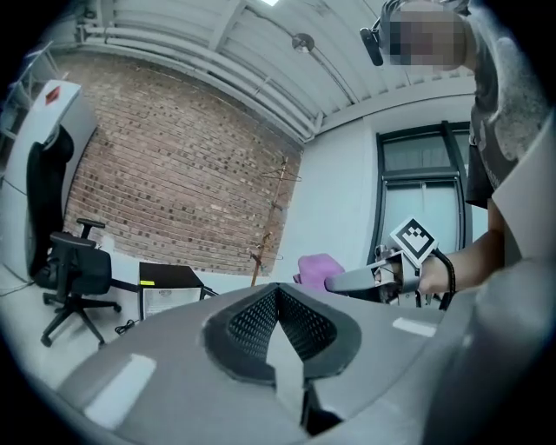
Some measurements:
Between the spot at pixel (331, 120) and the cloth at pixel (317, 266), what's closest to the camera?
cloth at pixel (317, 266)
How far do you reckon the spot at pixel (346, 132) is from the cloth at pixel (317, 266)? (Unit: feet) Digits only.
6.4
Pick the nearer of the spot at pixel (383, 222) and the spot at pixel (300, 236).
spot at pixel (383, 222)
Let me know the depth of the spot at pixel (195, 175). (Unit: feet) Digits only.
3.9
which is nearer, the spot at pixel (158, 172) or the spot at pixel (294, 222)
spot at pixel (158, 172)
